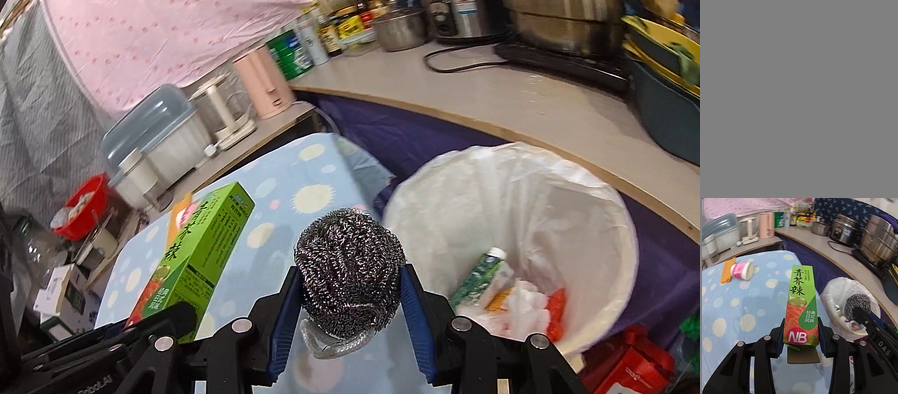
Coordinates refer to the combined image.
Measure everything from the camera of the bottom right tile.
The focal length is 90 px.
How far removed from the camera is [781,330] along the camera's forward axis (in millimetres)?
92

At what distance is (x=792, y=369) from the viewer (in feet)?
0.57

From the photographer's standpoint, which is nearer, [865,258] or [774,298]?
[774,298]

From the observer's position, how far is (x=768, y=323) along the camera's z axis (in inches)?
9.35

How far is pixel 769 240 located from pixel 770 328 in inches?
27.30

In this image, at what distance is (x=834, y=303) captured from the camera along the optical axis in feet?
1.53

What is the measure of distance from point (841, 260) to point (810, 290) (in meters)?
0.42

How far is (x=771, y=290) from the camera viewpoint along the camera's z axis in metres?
0.30

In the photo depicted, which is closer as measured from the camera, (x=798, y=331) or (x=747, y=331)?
(x=798, y=331)

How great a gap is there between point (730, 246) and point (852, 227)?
0.98 meters

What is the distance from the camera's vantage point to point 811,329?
0.316 feet

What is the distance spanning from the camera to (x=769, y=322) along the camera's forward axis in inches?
9.36

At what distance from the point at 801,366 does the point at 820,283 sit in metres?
0.60

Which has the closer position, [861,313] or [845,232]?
[861,313]

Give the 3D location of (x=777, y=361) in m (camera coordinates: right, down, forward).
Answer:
(-0.055, 0.160, 0.181)

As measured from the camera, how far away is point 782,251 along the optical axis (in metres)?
0.47

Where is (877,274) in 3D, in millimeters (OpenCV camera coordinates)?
(486, -136, 420)

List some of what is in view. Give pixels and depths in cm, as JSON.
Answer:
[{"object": "orange cloth", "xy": [727, 270], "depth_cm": 30.6}, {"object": "blue spotted table", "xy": [725, 318], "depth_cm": 21.3}, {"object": "bin", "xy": [840, 287], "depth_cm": 38.4}, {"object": "pink paper cup", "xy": [742, 271], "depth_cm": 28.2}, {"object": "pink kettle", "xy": [767, 226], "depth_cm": 57.7}, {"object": "scourer", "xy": [857, 305], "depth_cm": 14.3}]
